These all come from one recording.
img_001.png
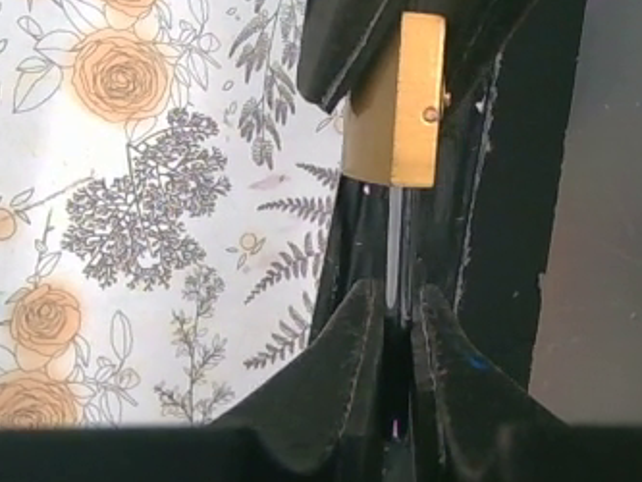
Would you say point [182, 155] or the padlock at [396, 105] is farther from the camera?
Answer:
Point [182, 155] sits farther back.
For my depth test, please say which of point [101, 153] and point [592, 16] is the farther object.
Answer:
Point [592, 16] is deeper.
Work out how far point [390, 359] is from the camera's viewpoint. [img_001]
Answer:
Somewhere near 5 inches.
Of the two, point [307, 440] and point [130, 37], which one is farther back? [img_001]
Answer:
It's point [130, 37].
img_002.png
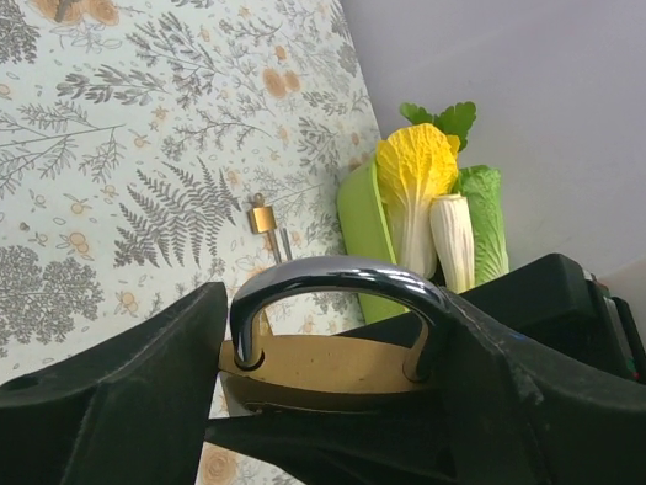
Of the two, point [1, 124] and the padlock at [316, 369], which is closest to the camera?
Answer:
The padlock at [316, 369].
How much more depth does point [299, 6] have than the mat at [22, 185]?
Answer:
14 inches more distance.
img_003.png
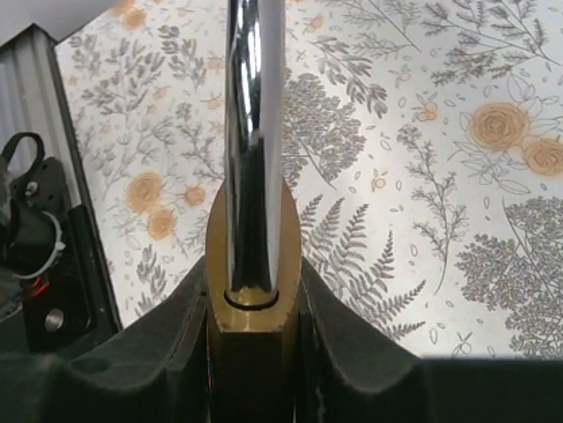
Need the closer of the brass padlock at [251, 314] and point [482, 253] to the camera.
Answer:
That's the brass padlock at [251, 314].
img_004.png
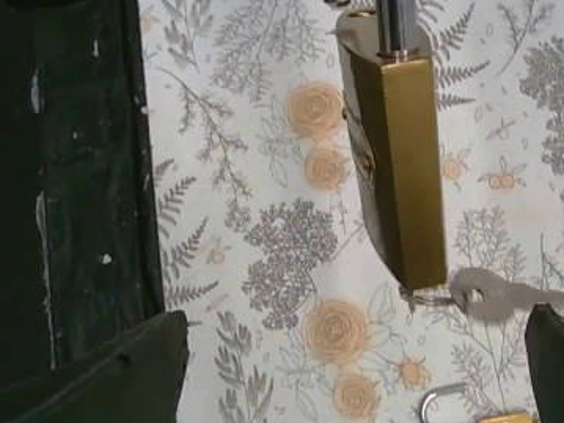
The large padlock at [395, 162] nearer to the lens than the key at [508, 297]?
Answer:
yes
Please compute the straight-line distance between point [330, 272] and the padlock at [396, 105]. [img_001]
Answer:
Somewhere around 10 inches.
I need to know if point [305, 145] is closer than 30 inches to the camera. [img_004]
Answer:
yes
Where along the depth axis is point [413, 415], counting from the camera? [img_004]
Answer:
The camera is 14 inches from point [413, 415].
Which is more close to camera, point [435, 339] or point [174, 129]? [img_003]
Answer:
The nearer one is point [435, 339].
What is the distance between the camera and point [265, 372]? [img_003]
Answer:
Roughly 3 inches.
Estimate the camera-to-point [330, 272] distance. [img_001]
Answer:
Around 15 inches.
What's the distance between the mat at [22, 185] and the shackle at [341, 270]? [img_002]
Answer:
About 13 inches, straight-line.
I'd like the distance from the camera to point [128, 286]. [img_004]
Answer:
I'd say 17 inches.
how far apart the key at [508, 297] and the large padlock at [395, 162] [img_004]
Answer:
Best guess: 12 inches.
